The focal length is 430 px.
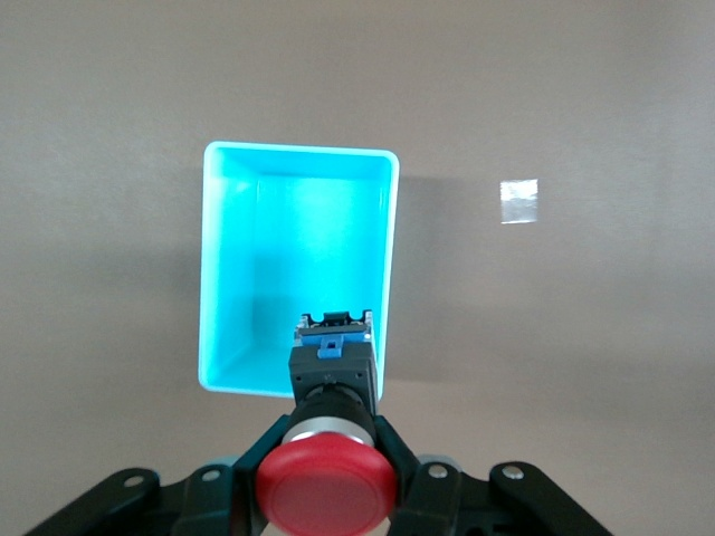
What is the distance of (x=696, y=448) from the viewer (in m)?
0.312

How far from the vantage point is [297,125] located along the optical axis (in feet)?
1.006

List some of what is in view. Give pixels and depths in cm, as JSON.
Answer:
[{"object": "red cap", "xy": [329, 478], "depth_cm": 11.0}]

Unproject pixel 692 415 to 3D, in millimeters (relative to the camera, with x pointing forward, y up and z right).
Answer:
(310, -104, 239)

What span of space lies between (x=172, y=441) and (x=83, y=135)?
0.241 m

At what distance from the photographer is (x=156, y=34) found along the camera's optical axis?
1.004ft

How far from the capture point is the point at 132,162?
316 millimetres

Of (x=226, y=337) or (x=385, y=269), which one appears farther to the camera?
(x=226, y=337)

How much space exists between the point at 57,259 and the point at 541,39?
15.16 inches

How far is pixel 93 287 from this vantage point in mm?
328

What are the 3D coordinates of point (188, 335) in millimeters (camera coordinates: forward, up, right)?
(327, -48, -131)

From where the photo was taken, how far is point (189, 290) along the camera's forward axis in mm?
324

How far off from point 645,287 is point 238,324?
0.286 m

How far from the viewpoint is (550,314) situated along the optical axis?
0.310m

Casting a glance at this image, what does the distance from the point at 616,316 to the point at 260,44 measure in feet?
1.041

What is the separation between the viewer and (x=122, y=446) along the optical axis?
339 mm

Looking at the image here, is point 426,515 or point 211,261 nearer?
point 426,515

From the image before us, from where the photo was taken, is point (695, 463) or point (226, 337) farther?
point (695, 463)
